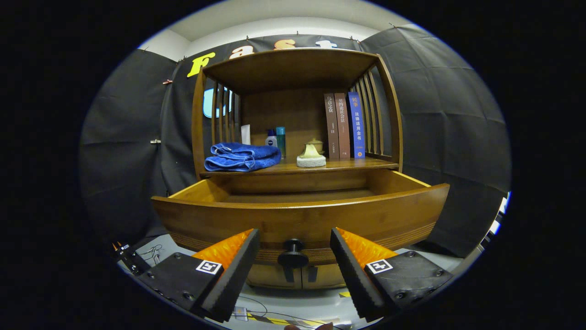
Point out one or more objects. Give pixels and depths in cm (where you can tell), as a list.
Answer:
- folded blue towel [241,157]
- countertop [347,165]: 34.9 cm
- wooden drawer [300,219]

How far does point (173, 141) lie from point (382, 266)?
1.446m

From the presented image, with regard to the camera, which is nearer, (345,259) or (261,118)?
(345,259)

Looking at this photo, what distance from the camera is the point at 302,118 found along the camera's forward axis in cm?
64.0

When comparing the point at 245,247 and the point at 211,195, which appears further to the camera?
the point at 211,195

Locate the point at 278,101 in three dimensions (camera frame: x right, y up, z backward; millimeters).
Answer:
(-85, 375, -628)

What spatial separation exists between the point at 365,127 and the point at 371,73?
242mm

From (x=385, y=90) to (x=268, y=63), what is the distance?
1.196 ft

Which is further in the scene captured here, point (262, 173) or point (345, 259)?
point (262, 173)

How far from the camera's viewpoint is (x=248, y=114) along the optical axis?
647mm

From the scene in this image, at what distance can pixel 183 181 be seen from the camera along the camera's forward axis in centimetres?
102.5

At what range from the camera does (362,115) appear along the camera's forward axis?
1.615ft

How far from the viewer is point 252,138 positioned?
0.670 m

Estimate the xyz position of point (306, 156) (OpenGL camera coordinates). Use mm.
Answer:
(26, 41, -368)

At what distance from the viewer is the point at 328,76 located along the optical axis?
46.5 cm

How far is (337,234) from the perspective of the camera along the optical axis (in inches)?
4.75

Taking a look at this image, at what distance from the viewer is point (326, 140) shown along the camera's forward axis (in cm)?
64.8

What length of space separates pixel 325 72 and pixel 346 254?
600mm
